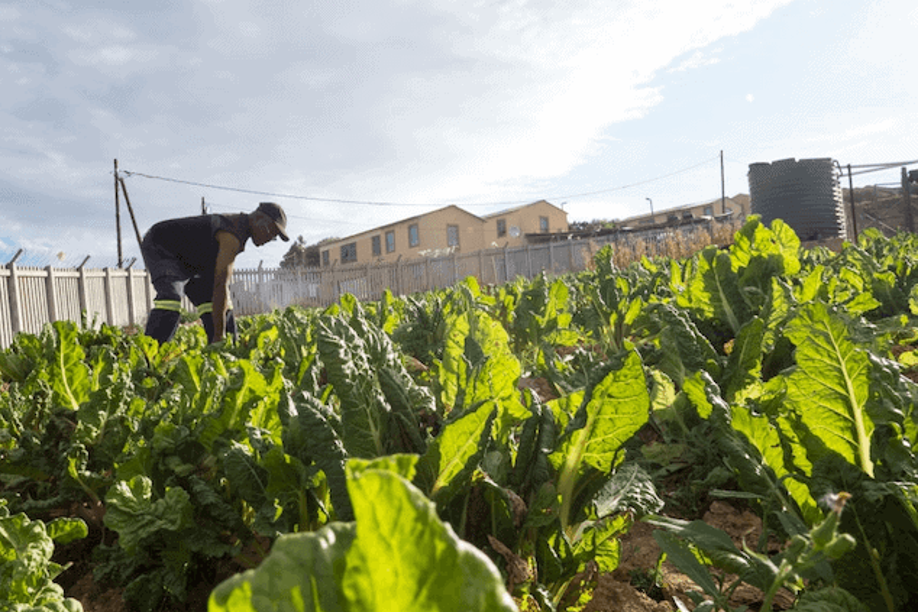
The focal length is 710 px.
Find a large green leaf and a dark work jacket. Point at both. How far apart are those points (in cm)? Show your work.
Large green leaf: pixel (603, 427), depth ≈ 144.1 cm
Dark work jacket: pixel (197, 238), depth ≈ 427.5 cm
Difference across the image ≈ 164.5 cm
Depth difference = 427.5 - 144.1 = 283.4 cm
Distance = √(difference across the image² + depth difference²) = √(164.5² + 283.4²) = 327.7 cm
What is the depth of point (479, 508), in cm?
147.0
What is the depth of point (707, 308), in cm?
227.1
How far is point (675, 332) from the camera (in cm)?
187.8
